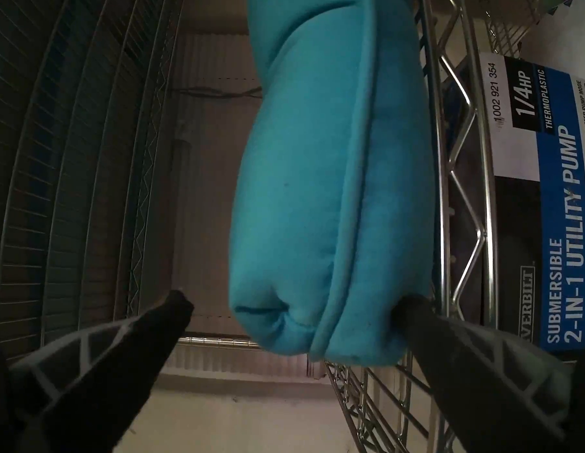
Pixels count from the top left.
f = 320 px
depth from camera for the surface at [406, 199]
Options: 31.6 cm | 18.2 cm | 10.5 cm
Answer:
10.5 cm
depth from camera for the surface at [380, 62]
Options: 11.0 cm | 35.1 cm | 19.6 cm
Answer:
11.0 cm
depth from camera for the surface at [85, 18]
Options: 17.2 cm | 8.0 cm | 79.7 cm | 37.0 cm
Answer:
37.0 cm
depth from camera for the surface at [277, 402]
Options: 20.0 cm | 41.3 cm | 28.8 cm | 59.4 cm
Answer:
59.4 cm
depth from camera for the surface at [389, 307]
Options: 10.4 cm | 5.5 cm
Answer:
10.4 cm
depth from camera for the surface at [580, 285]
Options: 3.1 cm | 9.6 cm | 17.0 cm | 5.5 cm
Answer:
17.0 cm
